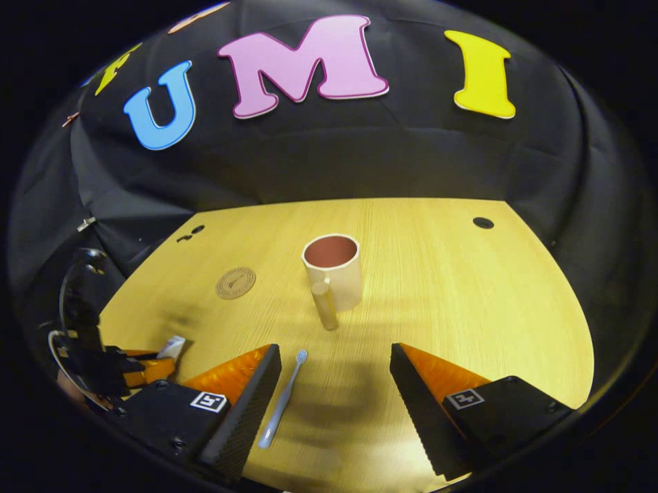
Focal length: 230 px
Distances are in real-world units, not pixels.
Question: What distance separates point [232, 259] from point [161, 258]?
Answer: ~319mm

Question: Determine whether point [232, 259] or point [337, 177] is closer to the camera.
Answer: point [232, 259]

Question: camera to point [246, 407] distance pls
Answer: ~67mm

